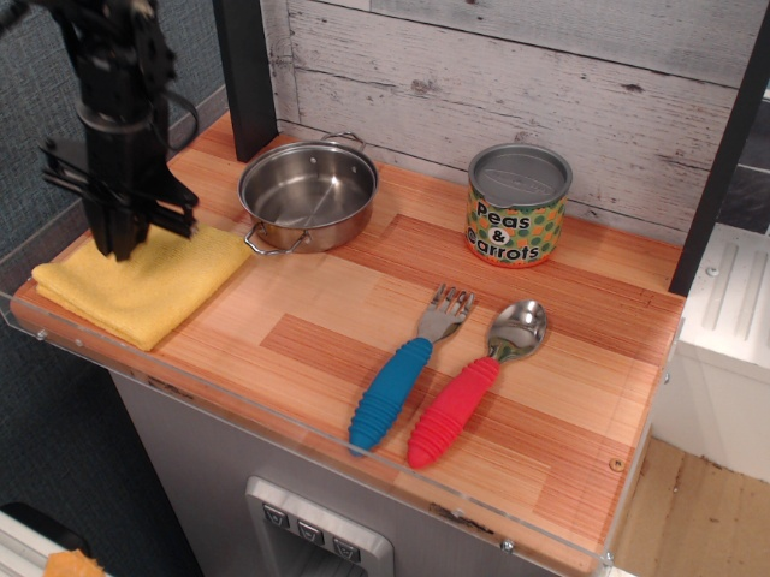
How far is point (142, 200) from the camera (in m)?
0.448
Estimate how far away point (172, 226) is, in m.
0.456
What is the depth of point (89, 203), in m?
0.451
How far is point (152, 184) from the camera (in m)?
0.443
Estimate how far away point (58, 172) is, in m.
0.459
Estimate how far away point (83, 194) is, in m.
0.448
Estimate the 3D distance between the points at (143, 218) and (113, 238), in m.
0.042
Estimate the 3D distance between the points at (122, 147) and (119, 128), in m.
0.016
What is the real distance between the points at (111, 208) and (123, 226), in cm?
2.0
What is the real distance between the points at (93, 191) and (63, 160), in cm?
2.5
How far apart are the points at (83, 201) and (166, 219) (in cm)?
5.2
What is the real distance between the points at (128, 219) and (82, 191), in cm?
3.2
